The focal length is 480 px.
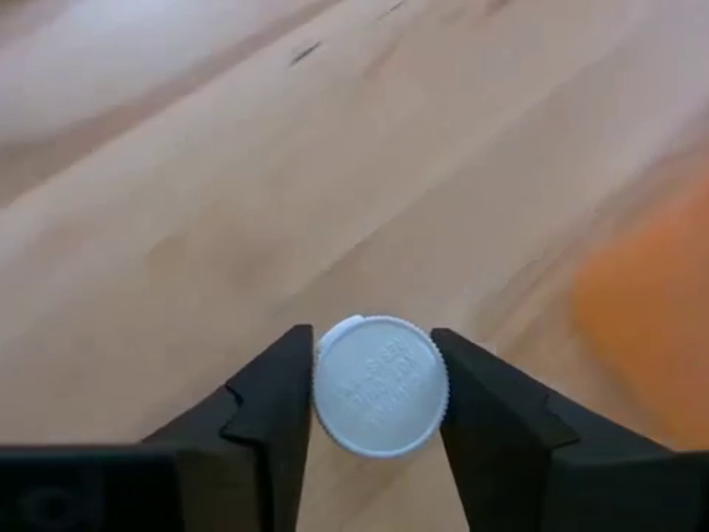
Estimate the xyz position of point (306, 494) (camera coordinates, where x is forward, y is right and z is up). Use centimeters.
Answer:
(15.8, -1.6, -7.6)

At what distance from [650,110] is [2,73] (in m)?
0.28

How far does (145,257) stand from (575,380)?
0.17 m

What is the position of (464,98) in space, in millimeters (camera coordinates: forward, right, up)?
(212, 48, 74)

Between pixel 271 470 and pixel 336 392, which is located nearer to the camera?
pixel 271 470

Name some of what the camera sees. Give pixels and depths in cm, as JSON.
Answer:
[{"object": "white-capped pill bottle", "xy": [378, 386], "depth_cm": 9.1}]

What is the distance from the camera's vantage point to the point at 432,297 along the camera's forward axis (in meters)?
0.18

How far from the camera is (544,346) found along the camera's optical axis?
0.18 metres

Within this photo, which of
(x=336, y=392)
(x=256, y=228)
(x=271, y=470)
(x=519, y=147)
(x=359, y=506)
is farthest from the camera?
(x=519, y=147)

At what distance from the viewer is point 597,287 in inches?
7.56

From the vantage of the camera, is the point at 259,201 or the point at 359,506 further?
the point at 259,201

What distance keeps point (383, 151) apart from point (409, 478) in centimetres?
12.6

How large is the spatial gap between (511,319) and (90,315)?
15.5 cm

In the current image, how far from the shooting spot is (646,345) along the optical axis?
0.618 ft

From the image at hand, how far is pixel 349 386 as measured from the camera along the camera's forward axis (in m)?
0.09

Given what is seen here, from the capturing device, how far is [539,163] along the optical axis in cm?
20.7

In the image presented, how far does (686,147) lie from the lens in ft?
0.71

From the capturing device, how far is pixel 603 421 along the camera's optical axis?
0.07 meters
